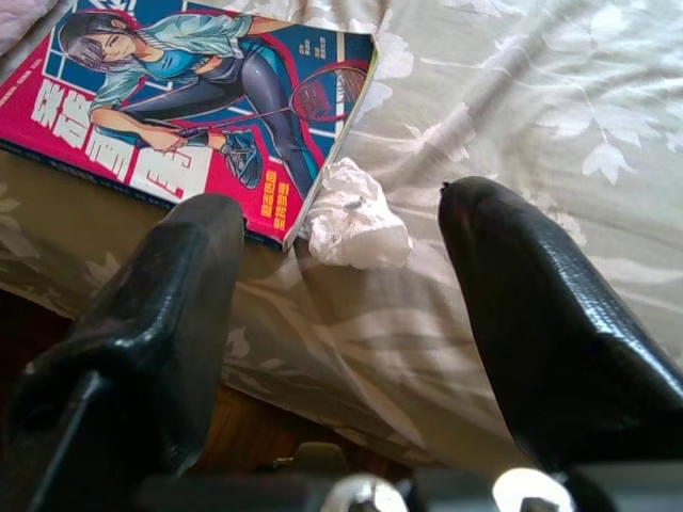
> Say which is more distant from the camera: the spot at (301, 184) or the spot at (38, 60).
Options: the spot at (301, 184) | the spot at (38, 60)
the spot at (38, 60)
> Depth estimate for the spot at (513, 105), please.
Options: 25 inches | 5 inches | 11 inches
11 inches
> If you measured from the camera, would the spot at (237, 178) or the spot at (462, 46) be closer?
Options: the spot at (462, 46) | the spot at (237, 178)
the spot at (237, 178)
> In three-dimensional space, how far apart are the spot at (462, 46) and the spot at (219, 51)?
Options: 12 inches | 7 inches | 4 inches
7 inches
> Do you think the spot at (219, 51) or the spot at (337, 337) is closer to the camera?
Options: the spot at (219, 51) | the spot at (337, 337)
the spot at (337, 337)
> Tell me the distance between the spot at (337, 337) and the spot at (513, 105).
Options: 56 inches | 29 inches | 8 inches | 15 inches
8 inches
